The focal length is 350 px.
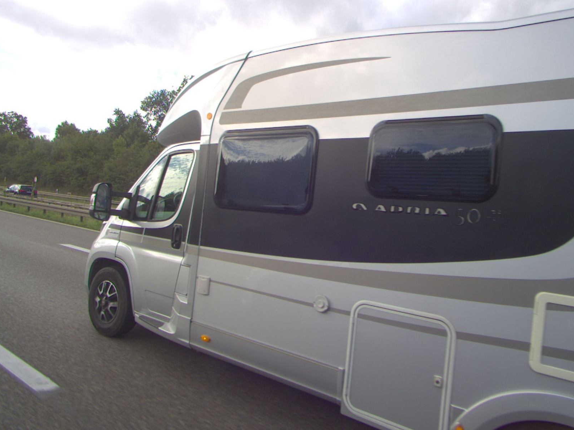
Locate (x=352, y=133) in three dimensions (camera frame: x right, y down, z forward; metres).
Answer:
(0.44, -0.51, 2.33)

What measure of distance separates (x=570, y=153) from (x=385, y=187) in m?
0.96

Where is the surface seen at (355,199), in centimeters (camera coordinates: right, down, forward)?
(45, -10, 229)

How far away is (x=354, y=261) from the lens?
84.9 inches

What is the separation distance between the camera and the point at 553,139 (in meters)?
1.81

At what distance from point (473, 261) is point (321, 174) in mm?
1152

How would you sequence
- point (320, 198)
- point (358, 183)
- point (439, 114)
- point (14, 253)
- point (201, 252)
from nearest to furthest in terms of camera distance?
1. point (439, 114)
2. point (358, 183)
3. point (320, 198)
4. point (201, 252)
5. point (14, 253)

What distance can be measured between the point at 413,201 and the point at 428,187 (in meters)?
0.11

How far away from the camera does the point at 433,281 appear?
196 cm

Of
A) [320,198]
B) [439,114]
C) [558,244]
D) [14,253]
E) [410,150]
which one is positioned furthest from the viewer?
[14,253]

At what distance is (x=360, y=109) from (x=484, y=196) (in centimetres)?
92

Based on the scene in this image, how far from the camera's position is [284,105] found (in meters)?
2.59

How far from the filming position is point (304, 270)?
2443mm

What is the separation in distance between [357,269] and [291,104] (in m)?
1.25

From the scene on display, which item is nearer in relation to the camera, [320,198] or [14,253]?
[320,198]

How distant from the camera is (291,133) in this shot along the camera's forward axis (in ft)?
8.45

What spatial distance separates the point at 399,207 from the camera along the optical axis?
2165 mm

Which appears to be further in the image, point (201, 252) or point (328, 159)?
point (201, 252)

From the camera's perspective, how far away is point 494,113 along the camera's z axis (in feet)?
6.21

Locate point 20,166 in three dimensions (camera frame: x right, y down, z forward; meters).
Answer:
(-44.45, -7.79, 61.48)

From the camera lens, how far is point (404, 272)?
199cm

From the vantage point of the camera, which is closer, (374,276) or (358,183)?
(374,276)

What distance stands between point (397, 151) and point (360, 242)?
611 mm
